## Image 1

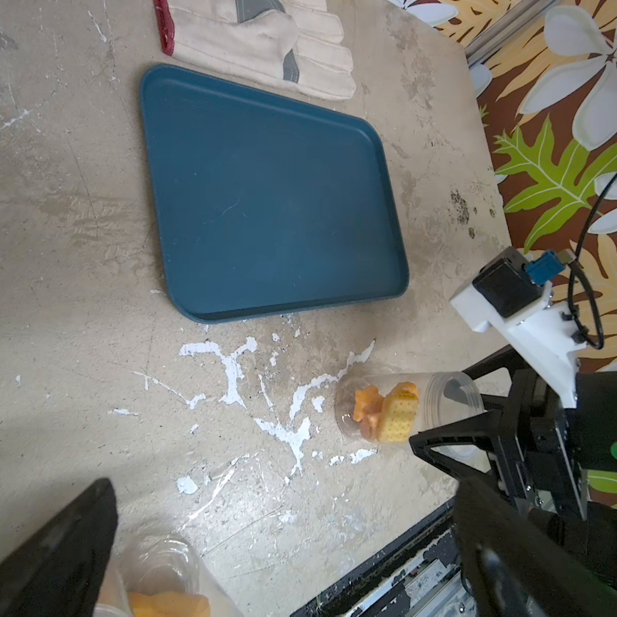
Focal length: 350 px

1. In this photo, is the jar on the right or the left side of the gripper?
Right
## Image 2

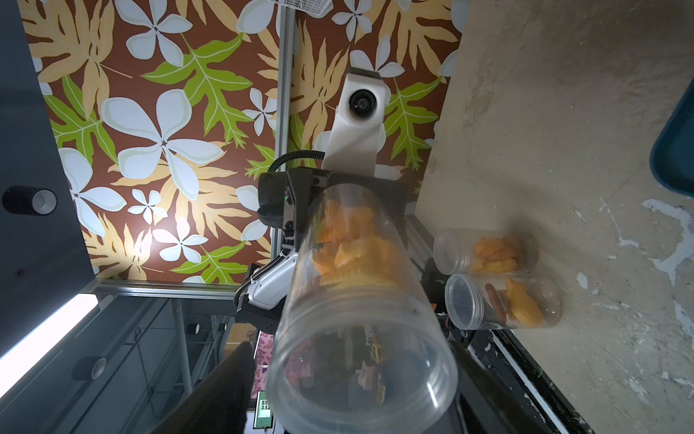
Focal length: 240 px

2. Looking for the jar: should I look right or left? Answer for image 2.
Right
